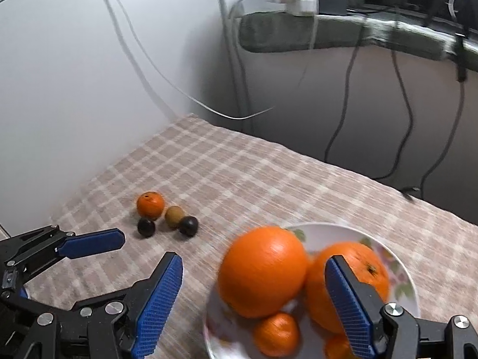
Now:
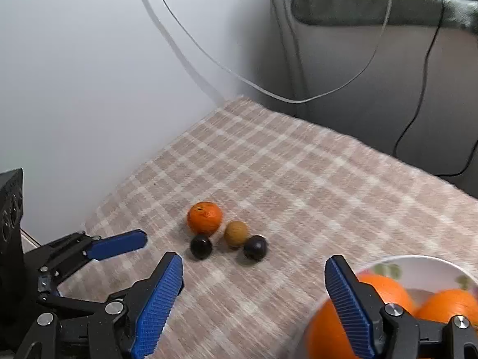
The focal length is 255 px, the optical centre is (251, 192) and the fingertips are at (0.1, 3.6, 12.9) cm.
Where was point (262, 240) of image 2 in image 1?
[194, 219]
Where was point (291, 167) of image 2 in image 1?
[224, 167]
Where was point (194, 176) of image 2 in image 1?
[145, 176]
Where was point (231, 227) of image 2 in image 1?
[170, 210]
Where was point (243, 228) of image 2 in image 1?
[179, 210]
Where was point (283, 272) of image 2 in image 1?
[210, 244]
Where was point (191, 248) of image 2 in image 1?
[138, 229]
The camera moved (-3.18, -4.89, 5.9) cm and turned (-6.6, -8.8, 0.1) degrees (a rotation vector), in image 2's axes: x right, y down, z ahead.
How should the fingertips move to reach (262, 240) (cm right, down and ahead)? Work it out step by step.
Same point in image 1: (194, 219)
Lens distortion: small
Corrected for the turn = (194, 219) rotated by (6.6, 8.8, -0.1) degrees = (234, 189)
Disparity in y = 189 − 240 = -51 px
Pixels from centre = 189 − 192 = -3 px
Depth = (focal length × move down − pixels from centre × move ahead) ÷ disparity = (255 × (-4.89) − (-3) × 5.9) ÷ (-51) = (-1246.95 − (-17.7)) ÷ (-51) = -1229.25 ÷ (-51) = 24.1 cm
Right of the camera = (x − centre x) × depth ÷ focal length = (262 − 251) × 24.1 ÷ 255 = 1.0 cm
Down from the camera = (y − centre y) × depth ÷ focal length = (240 − 192) × 24.1 ÷ 255 = 4.5 cm
Offset = (right, down, depth) − fingertips = (1.0, 4.5, 24.1) − (0.1, 3.6, 12.9) = (0.9, 0.9, 11.2) cm
Would the fingertips close on that exact spot? no
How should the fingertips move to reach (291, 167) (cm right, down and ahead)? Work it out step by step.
Same point in image 1: (224, 167)
Lens distortion: small
Corrected for the turn = (224, 167) rotated by (6.6, 8.8, -0.1) degrees = (263, 137)
Disparity in y = 137 − 167 = -30 px
Pixels from centre = 137 − 192 = -55 px
Depth = (focal length × move down − pixels from centre × move ahead) ÷ disparity = (255 × (-4.89) − (-55) × 5.9) ÷ (-30) = (-1246.95 − (-324.5)) ÷ (-30) = -922.45 ÷ (-30) = 30.7 cm
Right of the camera = (x − centre x) × depth ÷ focal length = (291 − 251) × 30.7 ÷ 255 = 4.8 cm
Down from the camera = (y − centre y) × depth ÷ focal length = (167 − 192) × 30.7 ÷ 255 = -3.0 cm
Offset = (right, down, depth) − fingertips = (4.8, -3.0, 30.7) − (0.1, 3.6, 12.9) = (4.7, -6.6, 17.8) cm
Would the fingertips close on that exact spot? no
